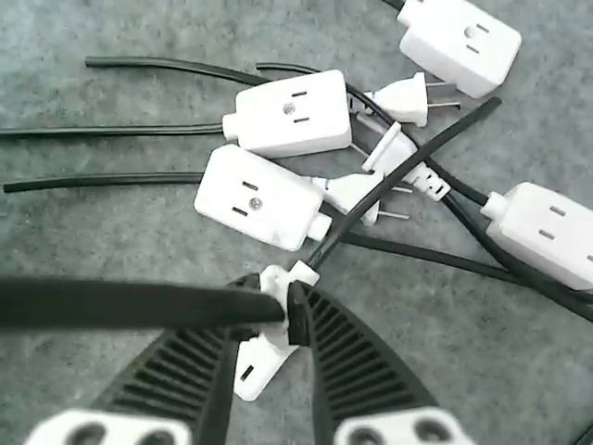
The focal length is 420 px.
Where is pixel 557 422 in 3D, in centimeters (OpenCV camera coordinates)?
(11.5, 8.8, 18.2)

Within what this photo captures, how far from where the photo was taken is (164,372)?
0.291 feet

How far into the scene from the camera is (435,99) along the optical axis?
204mm

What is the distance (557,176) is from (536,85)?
47mm

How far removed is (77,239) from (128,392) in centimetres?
13.0

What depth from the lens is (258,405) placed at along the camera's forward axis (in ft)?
0.600

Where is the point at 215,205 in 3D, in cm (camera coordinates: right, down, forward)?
(-3.1, -0.5, 17.1)

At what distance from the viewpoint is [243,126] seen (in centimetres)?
18.0

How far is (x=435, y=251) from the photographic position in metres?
0.188

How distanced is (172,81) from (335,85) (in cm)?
8.4

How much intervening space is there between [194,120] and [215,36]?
1.80 inches

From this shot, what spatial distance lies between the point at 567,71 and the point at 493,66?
0.055m

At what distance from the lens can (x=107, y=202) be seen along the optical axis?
195 millimetres

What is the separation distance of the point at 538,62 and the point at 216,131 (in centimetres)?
16.4

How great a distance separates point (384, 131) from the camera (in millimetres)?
190

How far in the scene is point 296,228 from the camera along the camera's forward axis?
173 mm

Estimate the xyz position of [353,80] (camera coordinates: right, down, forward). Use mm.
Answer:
(30, -68, 208)

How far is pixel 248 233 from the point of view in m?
0.174
